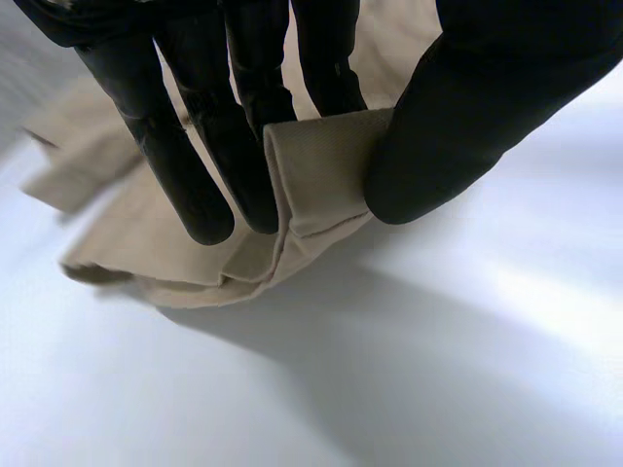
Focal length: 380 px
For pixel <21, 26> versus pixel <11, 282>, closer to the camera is pixel <11, 282>.
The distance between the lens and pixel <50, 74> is 0.614 metres.
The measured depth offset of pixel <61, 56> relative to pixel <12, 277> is 0.269 metres.
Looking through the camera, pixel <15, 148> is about 0.595 metres away.
